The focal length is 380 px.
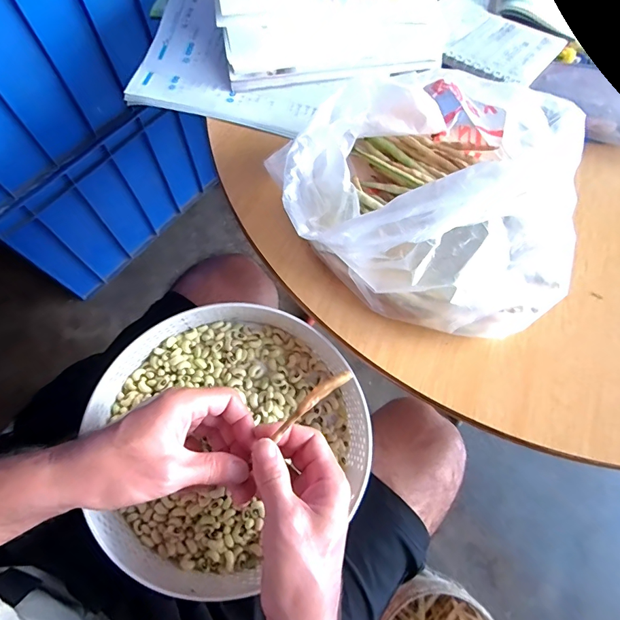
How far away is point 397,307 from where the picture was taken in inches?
13.12

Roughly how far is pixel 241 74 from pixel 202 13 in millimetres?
122

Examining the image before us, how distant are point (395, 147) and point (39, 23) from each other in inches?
20.83

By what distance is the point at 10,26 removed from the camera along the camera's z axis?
51.0 centimetres

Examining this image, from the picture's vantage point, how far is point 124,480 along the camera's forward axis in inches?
9.69

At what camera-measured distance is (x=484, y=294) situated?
0.31m

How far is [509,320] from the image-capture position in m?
0.33

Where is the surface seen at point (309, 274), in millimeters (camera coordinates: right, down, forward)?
(0, -34, 370)

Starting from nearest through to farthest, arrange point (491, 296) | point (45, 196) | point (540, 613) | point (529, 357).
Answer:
1. point (491, 296)
2. point (529, 357)
3. point (45, 196)
4. point (540, 613)

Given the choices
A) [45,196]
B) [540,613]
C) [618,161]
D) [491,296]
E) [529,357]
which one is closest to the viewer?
[491,296]

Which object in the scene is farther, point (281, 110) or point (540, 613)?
point (540, 613)

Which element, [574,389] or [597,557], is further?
[597,557]

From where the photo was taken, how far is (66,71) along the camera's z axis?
596 millimetres

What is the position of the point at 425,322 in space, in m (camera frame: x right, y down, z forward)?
(0.099, 0.011, 0.331)

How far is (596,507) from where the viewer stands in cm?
78.3

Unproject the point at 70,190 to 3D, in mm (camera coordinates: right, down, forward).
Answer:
(-431, -215, 691)

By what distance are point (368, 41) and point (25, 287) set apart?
91.0cm

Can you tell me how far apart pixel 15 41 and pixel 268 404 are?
60.3cm

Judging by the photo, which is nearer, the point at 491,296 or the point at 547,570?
the point at 491,296

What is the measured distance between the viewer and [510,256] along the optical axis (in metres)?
0.31

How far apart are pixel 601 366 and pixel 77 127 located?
0.81m

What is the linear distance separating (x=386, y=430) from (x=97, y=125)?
0.69 m

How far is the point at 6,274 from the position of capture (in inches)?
36.17
